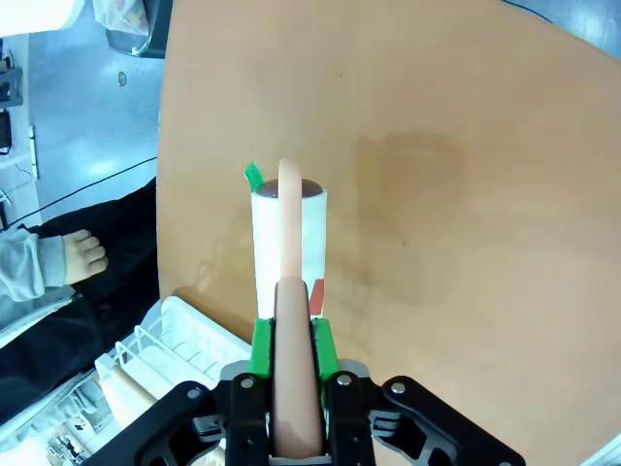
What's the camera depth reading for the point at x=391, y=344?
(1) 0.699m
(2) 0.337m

2

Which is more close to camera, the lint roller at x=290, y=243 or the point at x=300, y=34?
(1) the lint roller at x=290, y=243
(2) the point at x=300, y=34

1

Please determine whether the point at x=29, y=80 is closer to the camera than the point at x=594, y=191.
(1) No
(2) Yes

1

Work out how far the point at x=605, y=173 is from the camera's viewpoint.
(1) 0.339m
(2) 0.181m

2

